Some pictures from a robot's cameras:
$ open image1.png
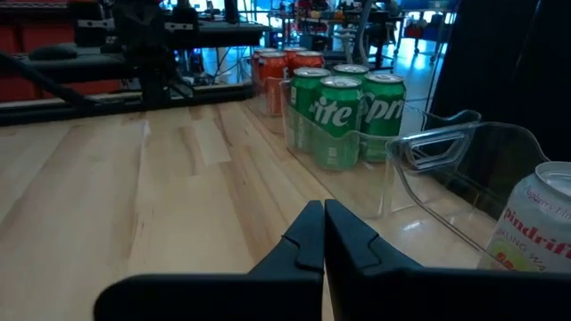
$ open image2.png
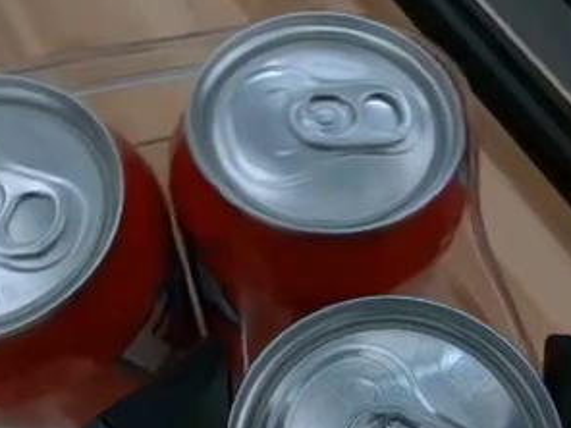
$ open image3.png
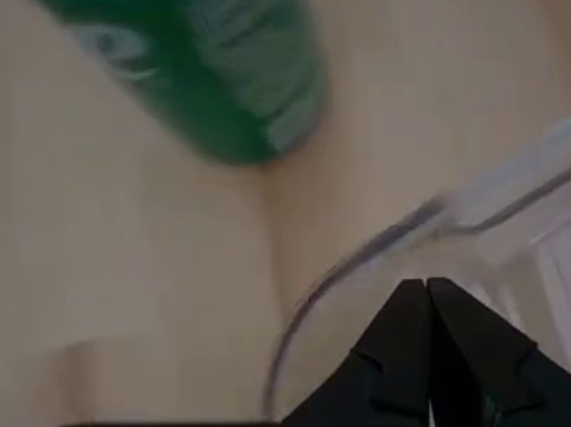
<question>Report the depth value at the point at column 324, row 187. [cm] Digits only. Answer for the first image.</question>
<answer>37.9</answer>
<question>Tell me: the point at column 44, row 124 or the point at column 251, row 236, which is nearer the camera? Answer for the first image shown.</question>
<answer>point at column 251, row 236</answer>
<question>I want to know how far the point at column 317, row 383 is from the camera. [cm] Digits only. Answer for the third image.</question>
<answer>18.9</answer>
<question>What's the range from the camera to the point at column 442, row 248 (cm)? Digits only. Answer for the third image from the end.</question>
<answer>28.2</answer>
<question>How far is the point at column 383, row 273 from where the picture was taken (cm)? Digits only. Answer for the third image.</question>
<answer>19.3</answer>
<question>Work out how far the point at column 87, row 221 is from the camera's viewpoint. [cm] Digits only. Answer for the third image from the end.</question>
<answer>32.0</answer>
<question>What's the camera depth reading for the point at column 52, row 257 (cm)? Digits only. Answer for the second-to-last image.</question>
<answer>10.6</answer>
